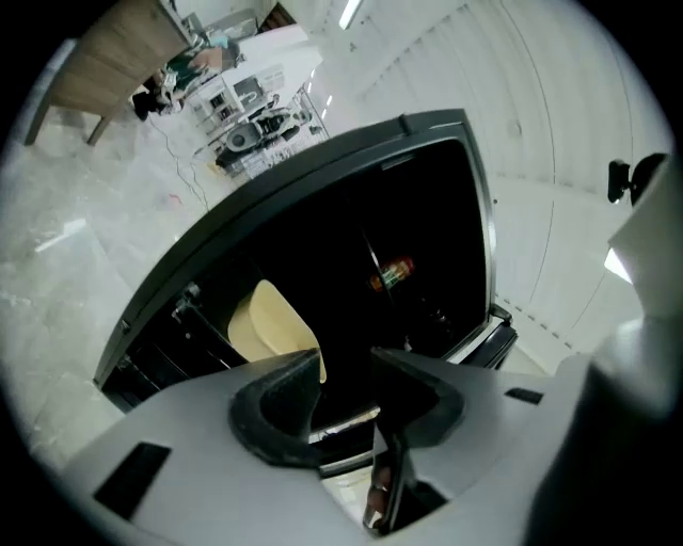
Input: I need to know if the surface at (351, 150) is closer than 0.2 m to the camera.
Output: yes
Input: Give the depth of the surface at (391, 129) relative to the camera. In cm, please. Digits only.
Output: 10.8
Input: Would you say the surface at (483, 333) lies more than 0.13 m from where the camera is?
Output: yes
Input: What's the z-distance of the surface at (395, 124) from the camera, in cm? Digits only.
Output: 10.8
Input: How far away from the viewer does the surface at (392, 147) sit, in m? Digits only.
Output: 0.114
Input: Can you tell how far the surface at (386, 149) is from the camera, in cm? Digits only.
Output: 11.4
